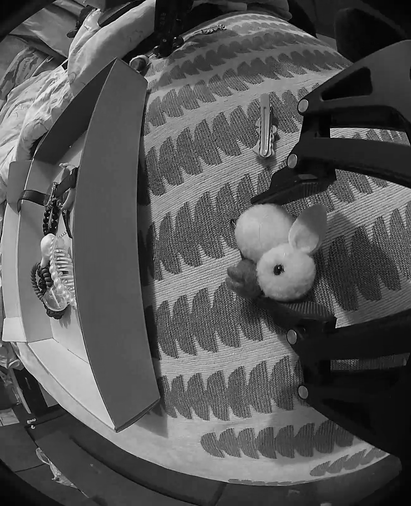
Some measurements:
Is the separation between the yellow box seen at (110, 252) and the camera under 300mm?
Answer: yes
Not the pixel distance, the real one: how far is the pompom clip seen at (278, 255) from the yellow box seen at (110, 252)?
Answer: The distance is about 100mm.
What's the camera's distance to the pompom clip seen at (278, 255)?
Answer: Its depth is about 91mm.
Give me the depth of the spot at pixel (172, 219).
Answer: 148mm or so.
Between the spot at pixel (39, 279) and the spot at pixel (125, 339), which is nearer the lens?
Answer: The nearer one is the spot at pixel (125, 339).
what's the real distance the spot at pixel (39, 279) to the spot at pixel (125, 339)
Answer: Straight line: 220mm.
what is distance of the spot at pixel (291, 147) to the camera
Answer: Close to 116mm.
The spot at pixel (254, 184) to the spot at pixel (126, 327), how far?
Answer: Just about 133mm.
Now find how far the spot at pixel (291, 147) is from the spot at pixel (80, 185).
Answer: Somewhere around 144mm.
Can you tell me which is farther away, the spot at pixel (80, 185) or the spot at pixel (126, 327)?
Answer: The spot at pixel (126, 327) is further away.
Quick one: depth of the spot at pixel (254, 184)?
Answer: 127mm from the camera.
